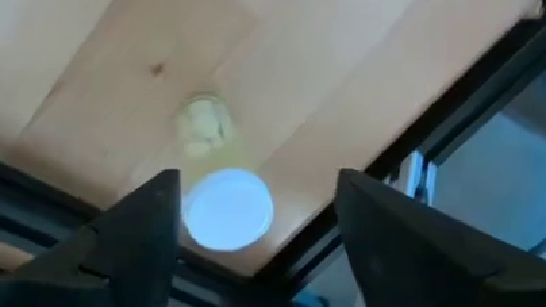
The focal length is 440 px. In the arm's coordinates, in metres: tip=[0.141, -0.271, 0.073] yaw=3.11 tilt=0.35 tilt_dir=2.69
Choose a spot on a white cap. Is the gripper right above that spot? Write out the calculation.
White cap: at (227, 203)
Spot straight below the gripper: (177, 79)
Error right in the image ≈ -0.001 m
Error up in the image ≈ -0.014 m
Image right, in the arm's axes = (cos(yaw), sin(yaw)) = (cos(3.11), sin(3.11)) = (-1.000, 0.032)
Image up, in the arm's axes = (-sin(yaw), cos(yaw)) = (-0.032, -1.000)
Move = error right × image right + error up × image up = -0.001 × (-1.000, 0.032) + (-0.014) × (-0.032, -1.000) = (0.001, 0.014) m
New position = tip + move = (0.141, -0.271) + (0.001, 0.014) = (0.142, -0.257) m
Length of the move = √(0.001² + 0.014²) = 0.014 m
Lined up (within 0.02 m)? 0.014 < 0.02, so yes
